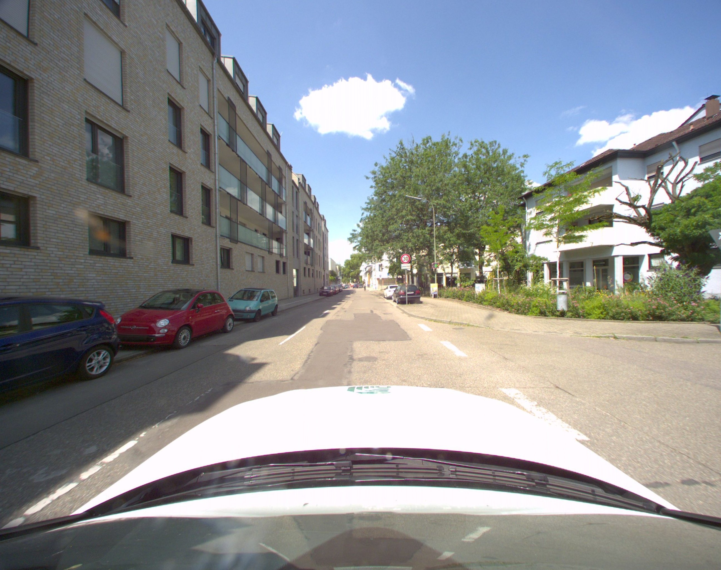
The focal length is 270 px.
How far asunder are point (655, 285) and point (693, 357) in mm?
6042

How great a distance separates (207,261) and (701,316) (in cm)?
1959

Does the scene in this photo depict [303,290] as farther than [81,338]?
Yes

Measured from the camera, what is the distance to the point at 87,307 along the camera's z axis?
4816mm

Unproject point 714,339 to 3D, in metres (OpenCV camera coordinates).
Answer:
(8.42, 1.34, 6.51)

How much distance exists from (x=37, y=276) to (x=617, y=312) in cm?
1666

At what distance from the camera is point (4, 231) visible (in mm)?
6271

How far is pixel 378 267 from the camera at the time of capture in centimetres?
6321

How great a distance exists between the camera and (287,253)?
2791 centimetres

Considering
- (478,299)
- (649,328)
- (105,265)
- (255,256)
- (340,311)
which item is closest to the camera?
(649,328)

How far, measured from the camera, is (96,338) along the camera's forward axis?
4.78m

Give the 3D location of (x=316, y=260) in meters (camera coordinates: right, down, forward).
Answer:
(-8.04, -3.74, 44.14)

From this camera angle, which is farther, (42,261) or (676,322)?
(676,322)

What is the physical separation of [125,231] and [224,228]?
6663 millimetres

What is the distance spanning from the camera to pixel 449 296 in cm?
2150

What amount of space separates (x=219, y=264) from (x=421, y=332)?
1196 cm

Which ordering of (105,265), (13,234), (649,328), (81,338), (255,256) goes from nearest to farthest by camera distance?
(81,338)
(13,234)
(649,328)
(105,265)
(255,256)

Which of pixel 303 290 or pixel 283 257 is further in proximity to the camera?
pixel 303 290

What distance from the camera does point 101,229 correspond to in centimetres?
863

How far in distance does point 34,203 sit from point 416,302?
16.5 meters

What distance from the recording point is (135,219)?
9.57 meters

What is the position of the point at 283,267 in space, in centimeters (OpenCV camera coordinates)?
(-806, -152, 2644)

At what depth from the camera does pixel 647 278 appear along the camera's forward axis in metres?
9.88
